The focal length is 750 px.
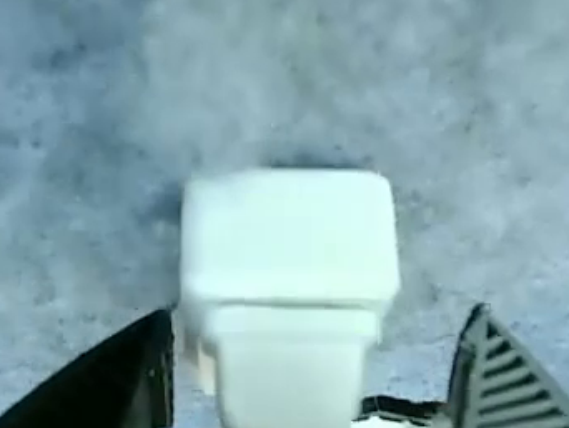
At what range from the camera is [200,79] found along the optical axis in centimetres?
9.5

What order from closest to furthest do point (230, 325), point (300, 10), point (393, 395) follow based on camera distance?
point (300, 10), point (230, 325), point (393, 395)

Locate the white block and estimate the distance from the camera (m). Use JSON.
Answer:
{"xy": [288, 248], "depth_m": 0.109}

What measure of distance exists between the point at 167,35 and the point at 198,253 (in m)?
0.034

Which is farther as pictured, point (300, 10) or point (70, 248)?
point (70, 248)

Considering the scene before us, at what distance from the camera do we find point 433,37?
9.5cm

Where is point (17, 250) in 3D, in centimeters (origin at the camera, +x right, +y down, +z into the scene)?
(-4.5, 0.6, 12.2)

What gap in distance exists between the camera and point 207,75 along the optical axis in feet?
0.310

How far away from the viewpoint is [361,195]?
11.2 cm

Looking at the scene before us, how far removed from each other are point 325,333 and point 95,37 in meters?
0.052

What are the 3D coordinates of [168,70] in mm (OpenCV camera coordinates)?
(-14, -18, 92)

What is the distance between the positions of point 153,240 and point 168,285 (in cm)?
1.8

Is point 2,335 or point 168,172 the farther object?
point 2,335

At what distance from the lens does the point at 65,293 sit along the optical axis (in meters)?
0.138

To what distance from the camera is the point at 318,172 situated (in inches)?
4.44

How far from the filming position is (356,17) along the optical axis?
9.0cm

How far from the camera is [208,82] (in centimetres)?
9.5

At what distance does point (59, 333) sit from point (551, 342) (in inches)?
4.91
